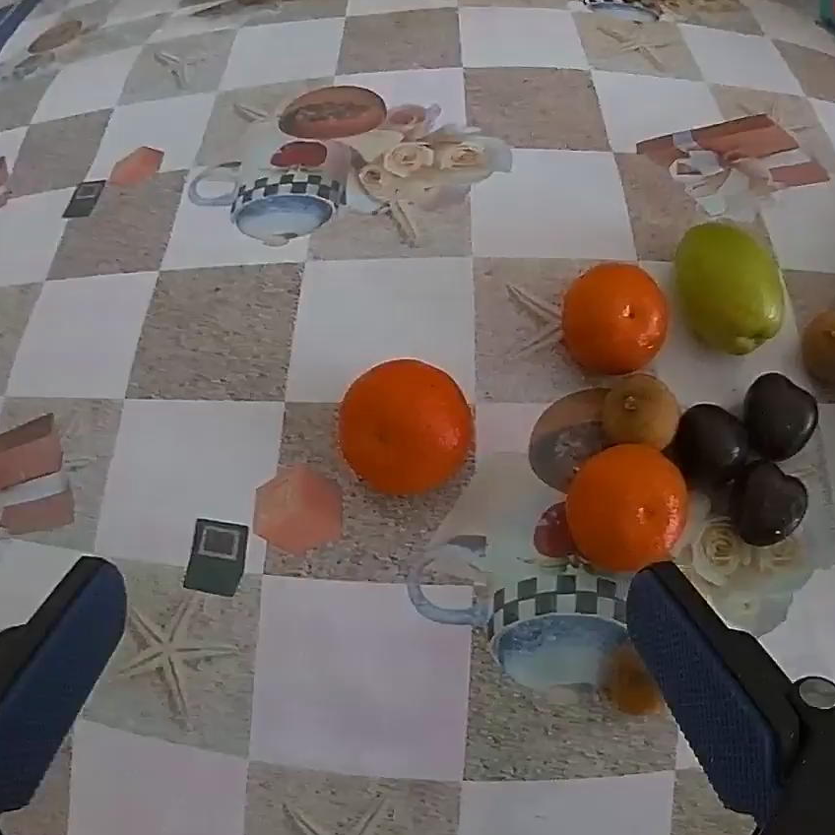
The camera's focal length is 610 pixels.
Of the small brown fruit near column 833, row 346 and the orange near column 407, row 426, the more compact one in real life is the small brown fruit.
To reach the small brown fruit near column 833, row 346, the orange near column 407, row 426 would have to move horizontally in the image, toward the right.
